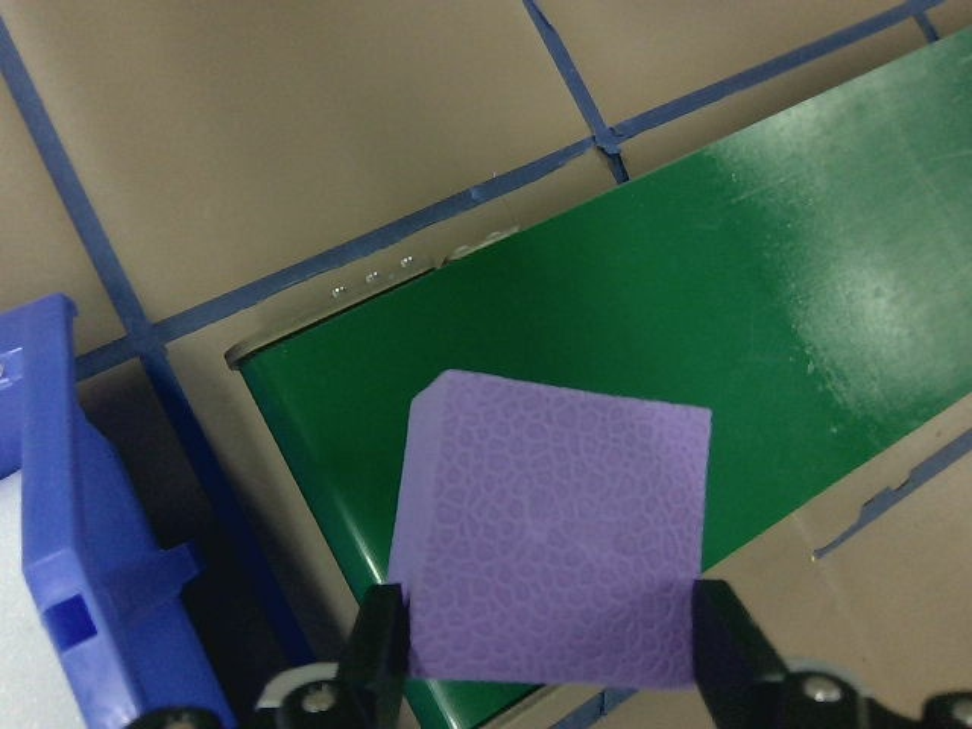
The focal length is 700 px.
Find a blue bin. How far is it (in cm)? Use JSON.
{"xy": [102, 583], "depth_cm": 16.7}
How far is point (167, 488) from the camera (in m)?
0.292
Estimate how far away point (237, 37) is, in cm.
32.9
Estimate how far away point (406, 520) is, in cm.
15.4
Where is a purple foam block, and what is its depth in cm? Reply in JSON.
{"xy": [549, 539], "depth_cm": 14.3}
